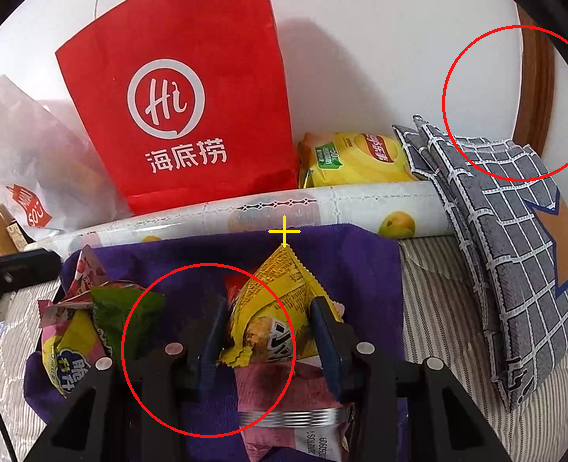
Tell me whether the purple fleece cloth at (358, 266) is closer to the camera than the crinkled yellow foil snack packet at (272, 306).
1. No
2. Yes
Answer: 1. No
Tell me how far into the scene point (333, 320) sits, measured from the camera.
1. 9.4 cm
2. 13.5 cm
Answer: 1. 9.4 cm
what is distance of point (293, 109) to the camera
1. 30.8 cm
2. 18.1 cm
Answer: 1. 30.8 cm
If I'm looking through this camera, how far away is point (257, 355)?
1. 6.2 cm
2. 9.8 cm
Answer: 2. 9.8 cm
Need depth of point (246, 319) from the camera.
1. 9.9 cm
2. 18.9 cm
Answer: 1. 9.9 cm
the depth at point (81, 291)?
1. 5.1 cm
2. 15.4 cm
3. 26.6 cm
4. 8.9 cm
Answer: 2. 15.4 cm
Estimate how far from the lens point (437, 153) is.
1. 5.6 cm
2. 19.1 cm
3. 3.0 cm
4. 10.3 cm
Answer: 2. 19.1 cm
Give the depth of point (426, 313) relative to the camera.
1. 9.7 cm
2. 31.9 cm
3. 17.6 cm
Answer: 3. 17.6 cm
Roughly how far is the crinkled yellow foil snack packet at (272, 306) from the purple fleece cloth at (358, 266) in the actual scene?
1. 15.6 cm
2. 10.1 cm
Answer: 2. 10.1 cm
